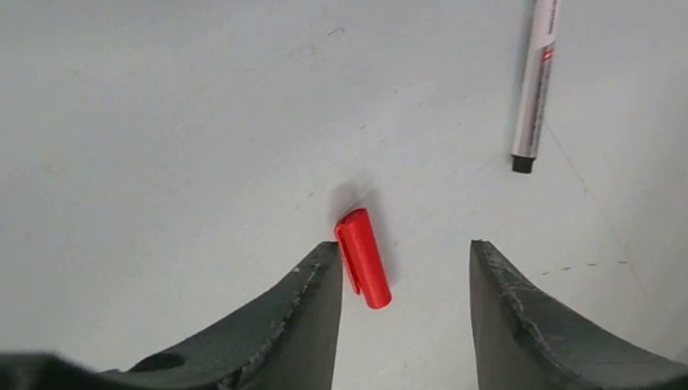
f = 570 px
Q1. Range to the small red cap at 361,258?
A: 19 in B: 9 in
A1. B

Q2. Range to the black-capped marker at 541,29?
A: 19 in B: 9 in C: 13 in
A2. B

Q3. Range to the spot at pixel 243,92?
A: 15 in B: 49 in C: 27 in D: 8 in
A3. D

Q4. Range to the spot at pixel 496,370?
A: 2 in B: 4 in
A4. B

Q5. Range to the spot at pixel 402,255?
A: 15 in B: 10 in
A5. B

